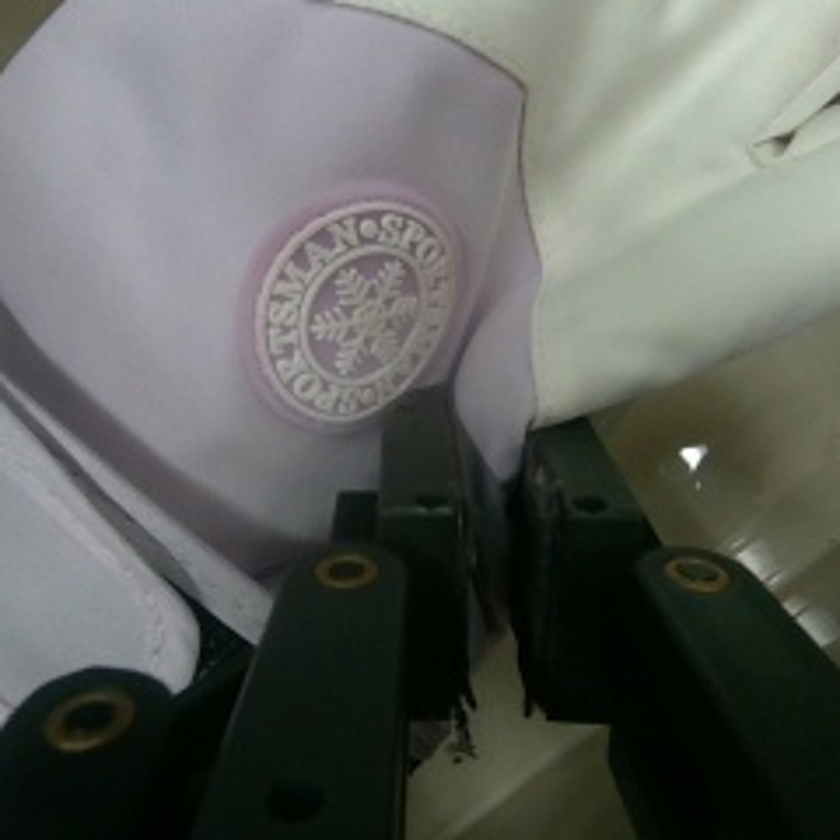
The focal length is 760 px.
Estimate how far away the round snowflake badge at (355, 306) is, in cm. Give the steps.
Physical span ≈ 2.2 cm
Endpoints: (291, 242), (422, 373)
Span in pixels = √((422 - 291)² + (373 - 242)²) = 185 px
Depth = focal length · physical span / span in pixels = 760 · 2.2 / 185 = 9.0 cm
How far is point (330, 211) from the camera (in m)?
0.084
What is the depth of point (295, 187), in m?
0.085
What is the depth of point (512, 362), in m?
0.091
